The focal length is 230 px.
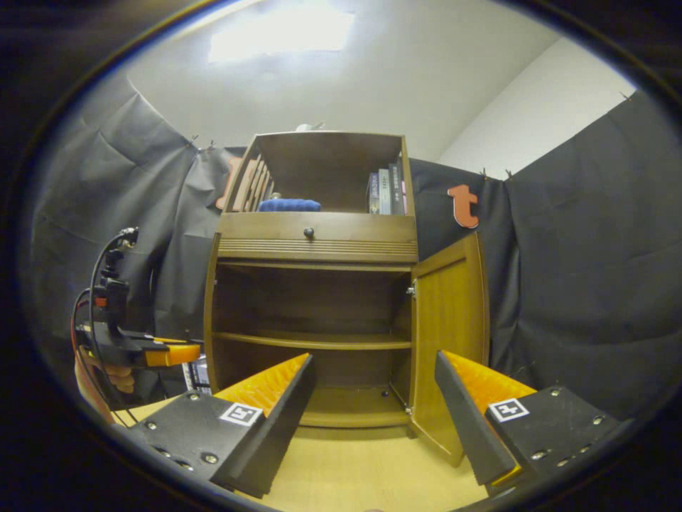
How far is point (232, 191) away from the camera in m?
0.639

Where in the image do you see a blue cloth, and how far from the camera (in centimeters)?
[288, 205], 62.6 centimeters

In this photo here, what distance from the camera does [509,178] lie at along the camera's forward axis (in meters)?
1.106

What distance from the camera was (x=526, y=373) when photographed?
2.279 ft

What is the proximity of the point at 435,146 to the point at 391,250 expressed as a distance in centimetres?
237.3

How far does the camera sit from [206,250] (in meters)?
0.855

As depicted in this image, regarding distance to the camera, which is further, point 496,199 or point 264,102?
point 264,102

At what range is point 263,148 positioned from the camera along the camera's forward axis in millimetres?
833

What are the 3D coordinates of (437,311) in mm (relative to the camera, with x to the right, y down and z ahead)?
(185, 121, 398)

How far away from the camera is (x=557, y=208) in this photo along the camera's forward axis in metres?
0.716

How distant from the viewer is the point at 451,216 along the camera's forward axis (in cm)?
104.3

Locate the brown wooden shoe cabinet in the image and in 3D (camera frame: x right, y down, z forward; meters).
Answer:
(315, 245), at (-0.065, -0.029, 0.567)

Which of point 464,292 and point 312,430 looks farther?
point 312,430

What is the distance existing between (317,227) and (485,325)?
1.522ft

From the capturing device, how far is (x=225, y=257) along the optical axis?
55.3 centimetres

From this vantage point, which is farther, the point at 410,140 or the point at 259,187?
the point at 410,140

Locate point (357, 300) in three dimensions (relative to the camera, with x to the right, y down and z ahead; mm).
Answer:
(62, 193, 855)

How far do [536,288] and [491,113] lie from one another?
6.116 feet

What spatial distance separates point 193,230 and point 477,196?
1.475 meters

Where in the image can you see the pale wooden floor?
(357, 469)
